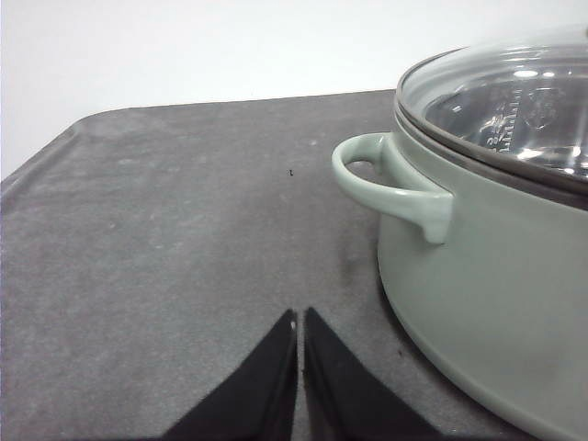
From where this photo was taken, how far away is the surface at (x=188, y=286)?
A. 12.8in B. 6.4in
A
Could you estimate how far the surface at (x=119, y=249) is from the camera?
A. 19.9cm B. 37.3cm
B
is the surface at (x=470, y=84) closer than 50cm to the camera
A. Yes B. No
A
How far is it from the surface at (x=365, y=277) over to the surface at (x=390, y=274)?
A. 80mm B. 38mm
A
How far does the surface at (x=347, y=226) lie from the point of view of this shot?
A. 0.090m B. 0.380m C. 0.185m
B
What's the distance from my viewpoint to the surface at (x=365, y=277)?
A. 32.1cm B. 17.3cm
A
